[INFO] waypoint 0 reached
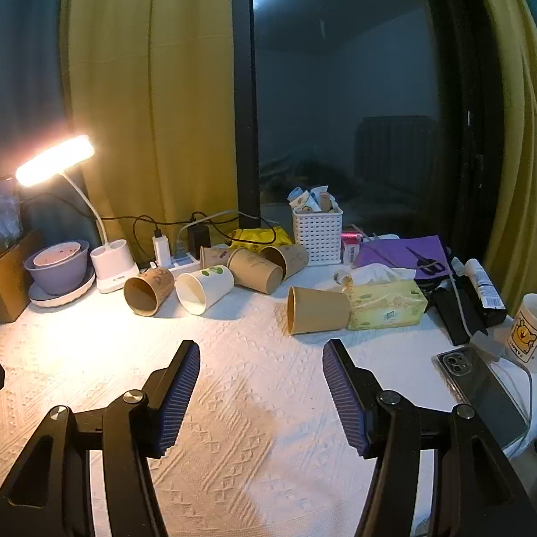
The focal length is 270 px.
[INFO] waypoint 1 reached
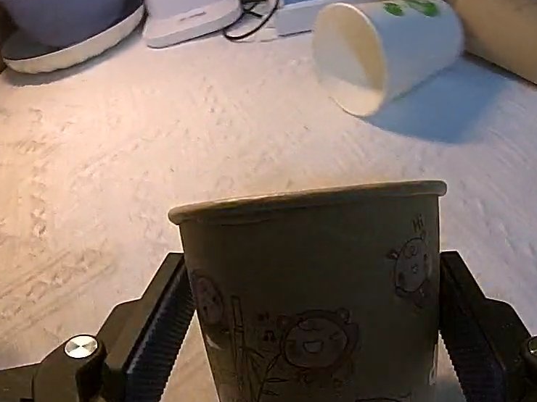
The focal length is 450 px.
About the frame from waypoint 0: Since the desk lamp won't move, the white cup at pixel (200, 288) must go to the left in the image to meet it.
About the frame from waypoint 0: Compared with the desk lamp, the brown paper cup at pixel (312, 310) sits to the right in the photo.
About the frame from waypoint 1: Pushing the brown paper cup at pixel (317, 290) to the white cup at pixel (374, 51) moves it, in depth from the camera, farther
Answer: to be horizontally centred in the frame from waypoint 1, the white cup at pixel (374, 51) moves left.
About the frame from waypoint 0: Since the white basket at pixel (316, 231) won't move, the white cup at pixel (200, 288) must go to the right in the image to meet it.
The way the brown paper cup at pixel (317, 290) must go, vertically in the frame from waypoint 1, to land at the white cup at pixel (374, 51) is up.
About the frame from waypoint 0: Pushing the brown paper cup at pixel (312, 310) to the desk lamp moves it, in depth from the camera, farther
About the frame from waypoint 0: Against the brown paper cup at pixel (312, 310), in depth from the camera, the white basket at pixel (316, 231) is farther.
